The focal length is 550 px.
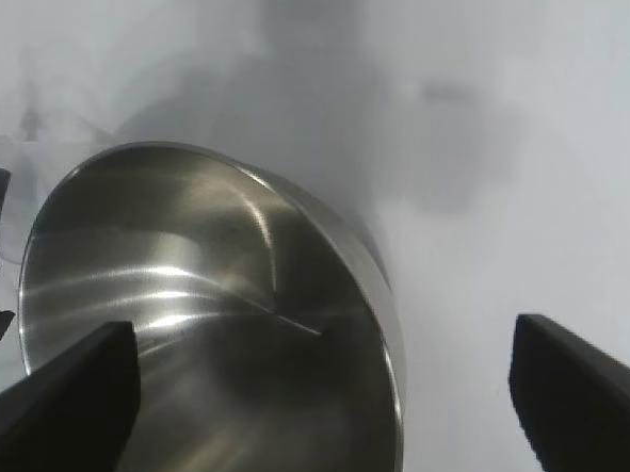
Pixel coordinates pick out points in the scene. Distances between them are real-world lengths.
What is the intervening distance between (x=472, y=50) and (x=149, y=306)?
0.722ft

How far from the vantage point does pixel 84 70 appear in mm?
363

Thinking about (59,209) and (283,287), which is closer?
(59,209)

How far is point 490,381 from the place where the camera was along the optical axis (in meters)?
0.278

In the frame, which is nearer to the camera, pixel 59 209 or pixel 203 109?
pixel 59 209

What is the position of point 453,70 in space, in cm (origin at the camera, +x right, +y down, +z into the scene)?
(6.8, -8.2, 26.9)

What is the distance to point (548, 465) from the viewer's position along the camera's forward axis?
0.354 ft

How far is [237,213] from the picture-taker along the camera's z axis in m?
0.308

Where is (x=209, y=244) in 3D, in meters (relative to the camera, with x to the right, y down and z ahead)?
(-0.061, 0.005, 0.315)

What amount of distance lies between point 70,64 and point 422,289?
0.901 ft

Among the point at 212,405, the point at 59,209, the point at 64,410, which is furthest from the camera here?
the point at 212,405

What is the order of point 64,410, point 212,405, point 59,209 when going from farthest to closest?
point 212,405 → point 59,209 → point 64,410

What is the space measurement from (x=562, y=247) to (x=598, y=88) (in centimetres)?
7.3

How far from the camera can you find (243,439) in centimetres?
29.2

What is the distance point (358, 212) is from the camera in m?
0.296

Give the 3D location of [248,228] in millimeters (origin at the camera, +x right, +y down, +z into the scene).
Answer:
(-38, -4, 311)

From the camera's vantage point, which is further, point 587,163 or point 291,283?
point 291,283

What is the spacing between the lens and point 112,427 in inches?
4.29

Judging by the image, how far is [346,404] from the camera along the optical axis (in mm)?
286

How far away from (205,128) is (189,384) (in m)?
0.150

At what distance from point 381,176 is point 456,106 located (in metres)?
0.052

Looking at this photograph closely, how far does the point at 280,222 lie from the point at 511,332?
0.133 metres

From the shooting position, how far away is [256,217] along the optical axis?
309 millimetres
